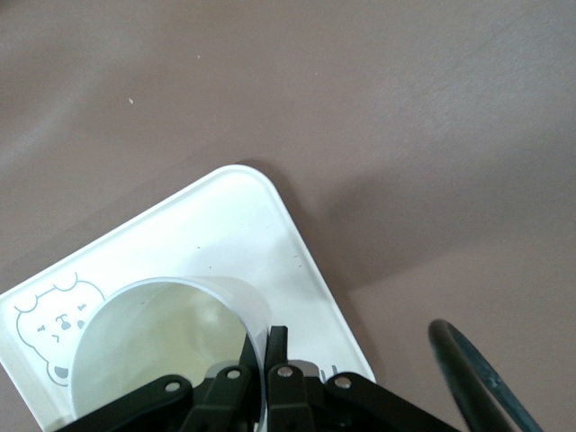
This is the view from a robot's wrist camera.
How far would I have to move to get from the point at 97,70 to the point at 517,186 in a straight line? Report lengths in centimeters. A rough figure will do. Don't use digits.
thirty-two centimetres
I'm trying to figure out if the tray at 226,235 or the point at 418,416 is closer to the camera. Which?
the point at 418,416
